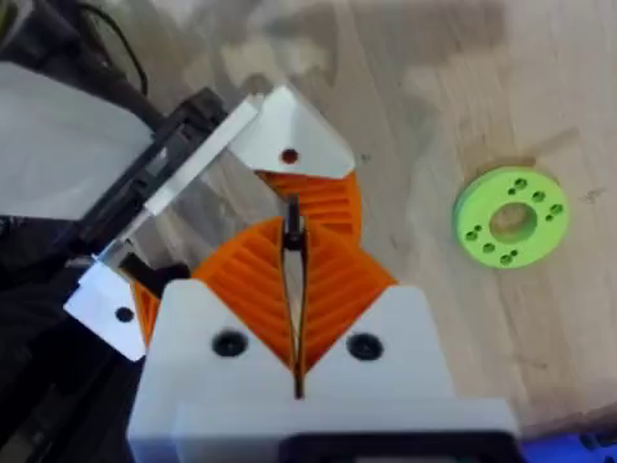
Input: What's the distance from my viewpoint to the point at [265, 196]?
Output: 16.7 inches
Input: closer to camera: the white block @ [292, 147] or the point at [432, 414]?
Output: the point at [432, 414]
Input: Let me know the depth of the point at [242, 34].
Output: 14.5 inches
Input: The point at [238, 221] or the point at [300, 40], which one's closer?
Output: the point at [300, 40]
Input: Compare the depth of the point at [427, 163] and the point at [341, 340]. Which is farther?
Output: the point at [427, 163]
